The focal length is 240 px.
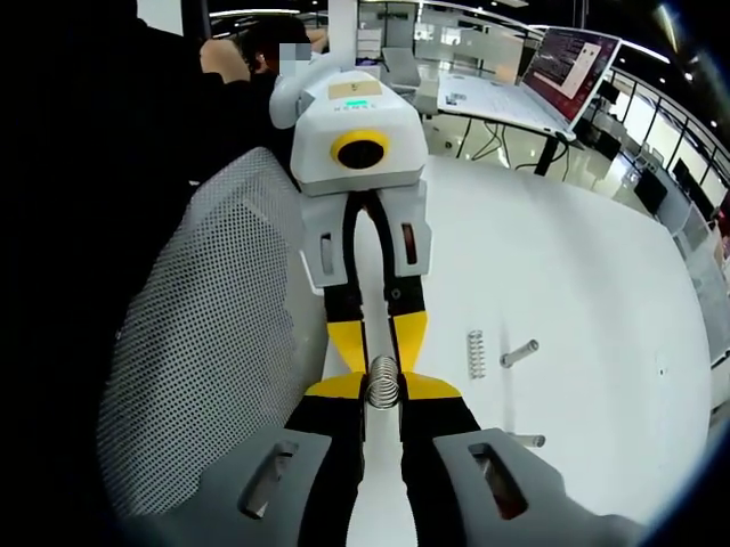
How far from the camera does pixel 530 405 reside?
0.19 m

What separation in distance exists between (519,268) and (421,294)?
232 millimetres

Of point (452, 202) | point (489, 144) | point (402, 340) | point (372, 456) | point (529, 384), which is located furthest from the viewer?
point (489, 144)

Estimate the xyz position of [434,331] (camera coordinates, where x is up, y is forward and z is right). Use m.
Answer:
(-0.068, 0.251, 0.063)

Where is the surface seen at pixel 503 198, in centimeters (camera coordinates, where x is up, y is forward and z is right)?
(12.7, 38.8, 23.4)

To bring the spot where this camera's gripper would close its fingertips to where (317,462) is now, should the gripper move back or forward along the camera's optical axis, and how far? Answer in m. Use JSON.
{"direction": "back", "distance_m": 0.079}

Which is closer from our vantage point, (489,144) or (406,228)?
(406,228)

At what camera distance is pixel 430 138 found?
6.991 feet

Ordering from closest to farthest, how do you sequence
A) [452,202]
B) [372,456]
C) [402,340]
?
[402,340]
[372,456]
[452,202]

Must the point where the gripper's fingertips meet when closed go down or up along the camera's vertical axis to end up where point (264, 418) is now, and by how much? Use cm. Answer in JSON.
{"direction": "down", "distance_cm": 7.5}

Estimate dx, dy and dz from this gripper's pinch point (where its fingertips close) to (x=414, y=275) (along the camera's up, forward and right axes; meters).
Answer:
(0.058, 0.021, 0.020)

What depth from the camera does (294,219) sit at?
24.2cm

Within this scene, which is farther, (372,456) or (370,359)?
(370,359)

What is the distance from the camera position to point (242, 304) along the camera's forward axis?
180mm

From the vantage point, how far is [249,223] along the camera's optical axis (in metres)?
0.19

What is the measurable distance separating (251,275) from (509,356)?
26.1 centimetres

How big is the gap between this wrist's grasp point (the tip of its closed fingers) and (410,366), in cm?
2.5

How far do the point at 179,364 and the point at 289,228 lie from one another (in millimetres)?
167

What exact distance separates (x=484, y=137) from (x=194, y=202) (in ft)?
9.52

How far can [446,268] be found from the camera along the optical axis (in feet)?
0.98

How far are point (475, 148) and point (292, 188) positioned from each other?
7.924 ft

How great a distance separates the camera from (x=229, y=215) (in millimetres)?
170

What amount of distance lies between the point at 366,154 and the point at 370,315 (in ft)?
0.62

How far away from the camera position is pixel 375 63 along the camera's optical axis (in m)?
1.39

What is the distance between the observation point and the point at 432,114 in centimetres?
171.9

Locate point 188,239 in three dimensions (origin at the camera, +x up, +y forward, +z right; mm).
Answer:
(21, 138, -137)
